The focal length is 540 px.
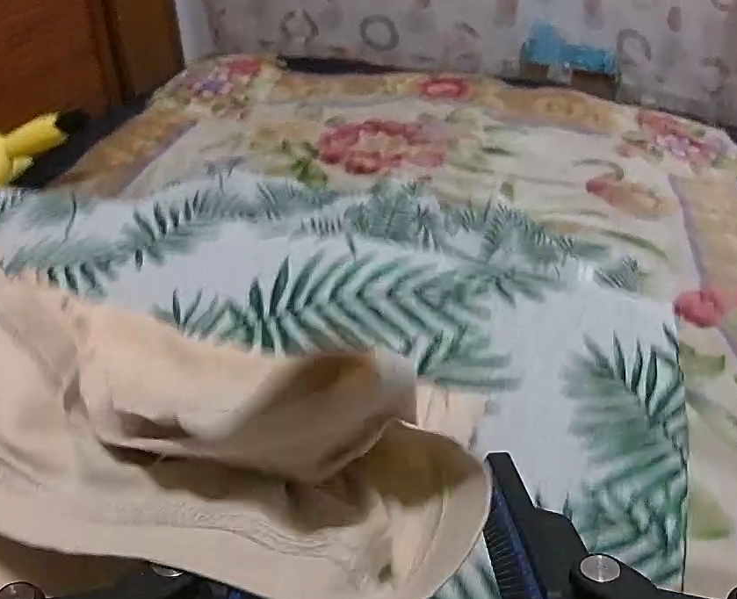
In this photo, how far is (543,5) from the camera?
159.6 cm

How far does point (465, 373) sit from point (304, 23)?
6.757 ft

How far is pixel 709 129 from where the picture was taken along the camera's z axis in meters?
1.056

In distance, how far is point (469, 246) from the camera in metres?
0.694

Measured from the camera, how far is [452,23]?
5.740 ft

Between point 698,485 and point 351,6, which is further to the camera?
point 351,6

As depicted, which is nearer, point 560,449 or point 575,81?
point 560,449

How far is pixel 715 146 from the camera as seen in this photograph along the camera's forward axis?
996 millimetres

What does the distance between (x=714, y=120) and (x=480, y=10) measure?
3.003 ft

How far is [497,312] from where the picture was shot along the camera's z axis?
0.245 meters

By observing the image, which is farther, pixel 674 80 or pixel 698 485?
pixel 674 80

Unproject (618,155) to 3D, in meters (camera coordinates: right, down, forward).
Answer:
(0.488, -0.287, 0.959)

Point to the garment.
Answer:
[118,443]

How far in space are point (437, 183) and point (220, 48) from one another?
5.520ft

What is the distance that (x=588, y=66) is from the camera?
1.549 m

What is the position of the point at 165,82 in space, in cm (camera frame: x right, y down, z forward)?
(-54.7, -58.5, 130.6)

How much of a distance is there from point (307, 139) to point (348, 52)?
111.2 centimetres

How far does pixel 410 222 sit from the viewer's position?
0.663 meters
